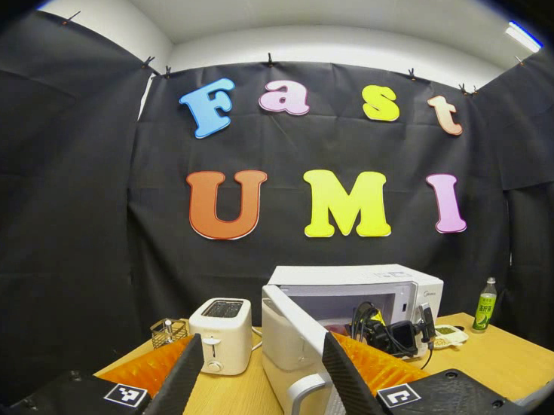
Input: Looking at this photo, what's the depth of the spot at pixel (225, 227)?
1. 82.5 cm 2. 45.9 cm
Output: 1. 82.5 cm
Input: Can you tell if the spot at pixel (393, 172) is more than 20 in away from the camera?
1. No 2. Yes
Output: 2. Yes
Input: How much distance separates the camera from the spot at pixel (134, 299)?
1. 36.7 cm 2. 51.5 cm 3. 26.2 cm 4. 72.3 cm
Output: 4. 72.3 cm
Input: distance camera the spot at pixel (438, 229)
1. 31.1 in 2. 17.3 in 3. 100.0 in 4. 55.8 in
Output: 1. 31.1 in
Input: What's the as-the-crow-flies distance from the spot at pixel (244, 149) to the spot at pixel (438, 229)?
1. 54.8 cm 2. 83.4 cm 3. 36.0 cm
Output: 2. 83.4 cm
